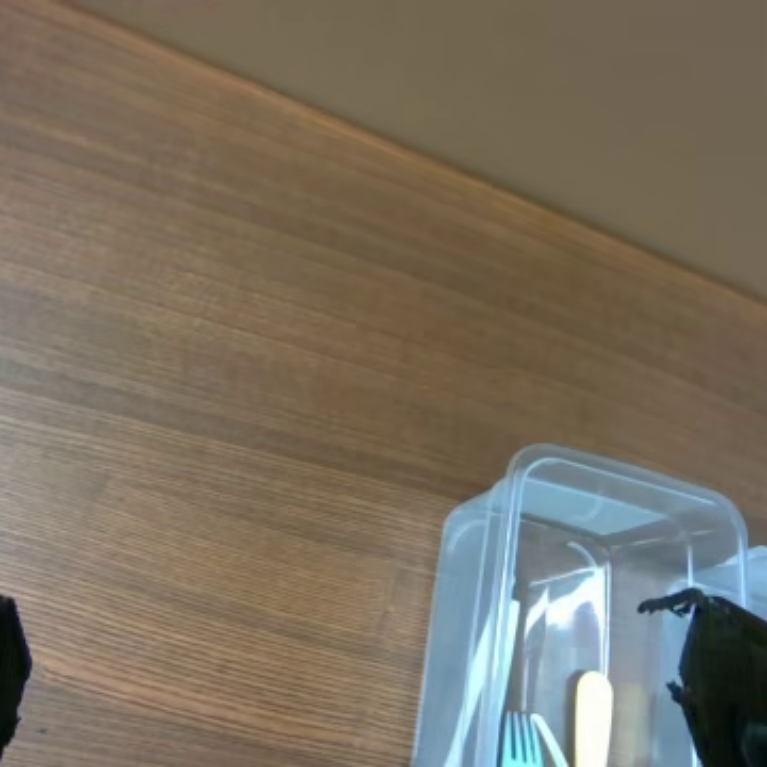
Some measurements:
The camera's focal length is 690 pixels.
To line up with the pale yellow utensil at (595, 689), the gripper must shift right.
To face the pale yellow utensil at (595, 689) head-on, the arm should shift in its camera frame down.
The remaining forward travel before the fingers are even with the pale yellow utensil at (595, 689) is 0.20 m.
